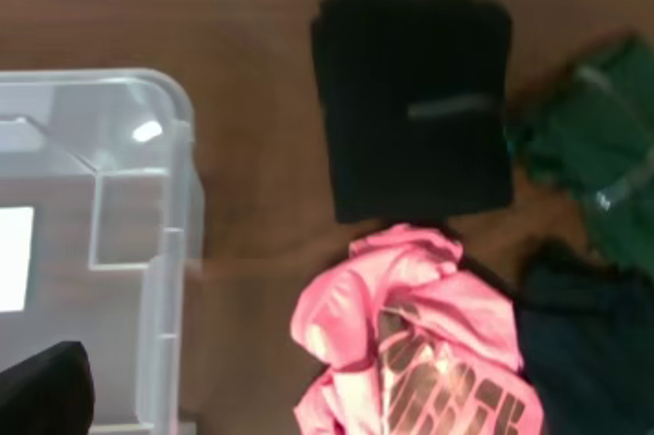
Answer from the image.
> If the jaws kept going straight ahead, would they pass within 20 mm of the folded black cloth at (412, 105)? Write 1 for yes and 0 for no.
0
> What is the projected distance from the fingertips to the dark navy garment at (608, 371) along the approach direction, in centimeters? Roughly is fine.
23 cm
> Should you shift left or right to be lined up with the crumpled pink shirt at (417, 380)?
right
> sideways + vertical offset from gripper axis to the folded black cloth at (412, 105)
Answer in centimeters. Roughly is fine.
right 2 cm / down 6 cm
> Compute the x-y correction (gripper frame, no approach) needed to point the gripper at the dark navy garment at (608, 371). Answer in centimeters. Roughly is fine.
right 15 cm / down 21 cm
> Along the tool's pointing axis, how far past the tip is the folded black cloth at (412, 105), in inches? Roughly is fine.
13 in
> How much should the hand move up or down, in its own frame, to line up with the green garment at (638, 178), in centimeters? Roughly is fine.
down 10 cm
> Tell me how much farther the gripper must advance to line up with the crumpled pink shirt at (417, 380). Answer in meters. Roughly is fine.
0.21 m
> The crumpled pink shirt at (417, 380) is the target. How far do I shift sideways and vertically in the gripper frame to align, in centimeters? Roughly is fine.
right 2 cm / down 20 cm
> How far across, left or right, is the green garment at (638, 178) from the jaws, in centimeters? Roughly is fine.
right 17 cm
